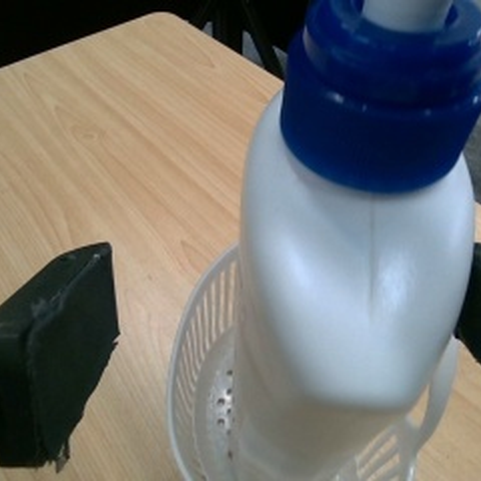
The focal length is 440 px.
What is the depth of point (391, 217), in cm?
6.7
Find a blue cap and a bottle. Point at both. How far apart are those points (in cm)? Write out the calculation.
Blue cap: pixel (387, 89), depth ≈ 6.6 cm
Bottle: pixel (359, 207), depth ≈ 6.7 cm
Difference in the image plane ≈ 1.8 cm
Depth difference = 6.7 - 6.6 = 0.1 cm
Distance = √(difference in the image plane² + depth difference²) = √(1.8² + 0.1²) = 1.8 cm
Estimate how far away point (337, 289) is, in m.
0.066
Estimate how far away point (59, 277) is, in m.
0.079
